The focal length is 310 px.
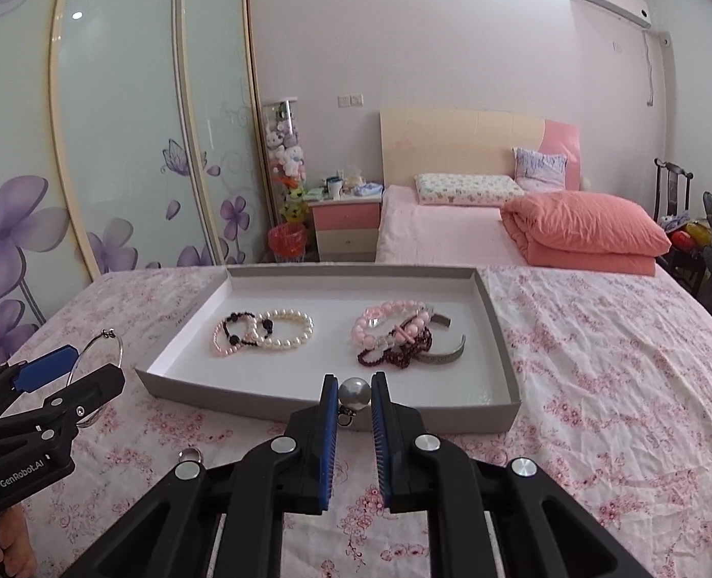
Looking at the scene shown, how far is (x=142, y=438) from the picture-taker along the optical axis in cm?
20.4

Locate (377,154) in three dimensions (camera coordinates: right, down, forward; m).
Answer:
(0.153, -0.956, 2.086)

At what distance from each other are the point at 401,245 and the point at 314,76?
1.527 m

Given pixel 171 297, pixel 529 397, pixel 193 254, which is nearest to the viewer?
pixel 529 397

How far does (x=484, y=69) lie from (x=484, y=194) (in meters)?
1.013

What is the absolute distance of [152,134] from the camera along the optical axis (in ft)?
3.484

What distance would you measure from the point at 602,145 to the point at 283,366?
9.043 feet

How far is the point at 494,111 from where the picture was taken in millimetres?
1792

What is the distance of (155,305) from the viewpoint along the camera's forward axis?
40.7 cm

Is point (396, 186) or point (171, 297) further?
point (396, 186)

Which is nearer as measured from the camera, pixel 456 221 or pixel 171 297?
pixel 171 297

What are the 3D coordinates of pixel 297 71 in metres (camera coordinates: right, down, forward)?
(-0.411, -1.563, 1.830)

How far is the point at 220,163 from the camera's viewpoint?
162.3cm

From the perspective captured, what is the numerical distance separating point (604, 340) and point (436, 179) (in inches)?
69.63

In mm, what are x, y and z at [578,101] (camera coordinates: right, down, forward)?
(1658, -1440, 1599)

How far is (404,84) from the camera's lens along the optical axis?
71.39 inches

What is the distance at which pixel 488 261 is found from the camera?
1.107 m

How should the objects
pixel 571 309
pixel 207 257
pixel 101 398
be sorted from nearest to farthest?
pixel 101 398, pixel 571 309, pixel 207 257

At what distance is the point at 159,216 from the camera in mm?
1194

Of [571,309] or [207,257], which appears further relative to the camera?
[207,257]

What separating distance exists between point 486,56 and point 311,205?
1.651m

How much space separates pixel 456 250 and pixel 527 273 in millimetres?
823

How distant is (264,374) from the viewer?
0.894 ft
